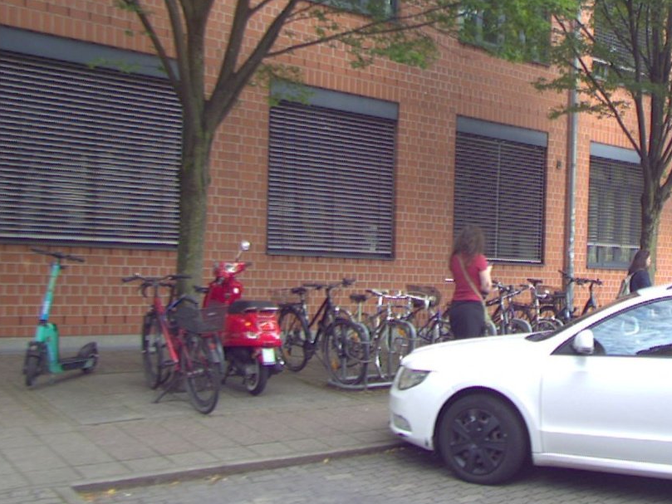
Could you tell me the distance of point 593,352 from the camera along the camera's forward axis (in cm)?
526

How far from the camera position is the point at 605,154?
16794 mm

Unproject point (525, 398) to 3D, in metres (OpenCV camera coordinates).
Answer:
(1.29, 0.95, 5.42)

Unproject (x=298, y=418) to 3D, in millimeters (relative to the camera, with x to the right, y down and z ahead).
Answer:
(-300, 1380, 7161)

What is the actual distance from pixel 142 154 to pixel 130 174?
12.5 inches

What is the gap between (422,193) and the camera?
46.2 ft

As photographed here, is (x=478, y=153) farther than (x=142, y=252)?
Yes

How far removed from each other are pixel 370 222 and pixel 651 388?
346 inches

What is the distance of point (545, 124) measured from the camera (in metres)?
15.7

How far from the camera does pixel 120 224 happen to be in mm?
11459

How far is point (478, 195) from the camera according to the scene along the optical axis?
48.7ft

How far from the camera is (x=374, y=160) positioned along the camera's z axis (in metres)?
15.2

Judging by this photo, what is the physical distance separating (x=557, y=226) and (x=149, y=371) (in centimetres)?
990

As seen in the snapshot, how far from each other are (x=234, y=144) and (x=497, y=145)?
17.4 feet

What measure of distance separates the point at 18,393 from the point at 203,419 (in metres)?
1.94

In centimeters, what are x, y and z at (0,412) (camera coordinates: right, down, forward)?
(-264, 124, 698)

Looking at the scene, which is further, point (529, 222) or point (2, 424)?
point (529, 222)

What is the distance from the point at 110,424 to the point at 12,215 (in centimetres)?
496

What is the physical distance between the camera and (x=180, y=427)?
6669 mm

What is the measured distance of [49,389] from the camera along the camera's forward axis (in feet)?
26.2

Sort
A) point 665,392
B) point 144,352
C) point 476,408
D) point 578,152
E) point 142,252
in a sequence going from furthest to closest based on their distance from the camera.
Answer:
point 578,152
point 142,252
point 144,352
point 476,408
point 665,392

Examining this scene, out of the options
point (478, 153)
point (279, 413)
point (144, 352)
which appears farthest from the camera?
point (478, 153)

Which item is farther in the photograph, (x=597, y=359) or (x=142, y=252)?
(x=142, y=252)
